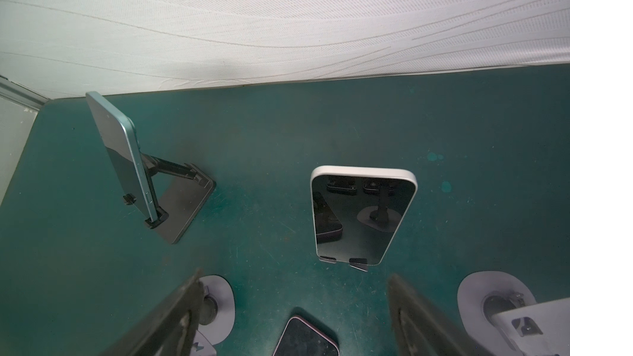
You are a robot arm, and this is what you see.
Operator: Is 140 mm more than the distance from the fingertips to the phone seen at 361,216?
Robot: Yes.
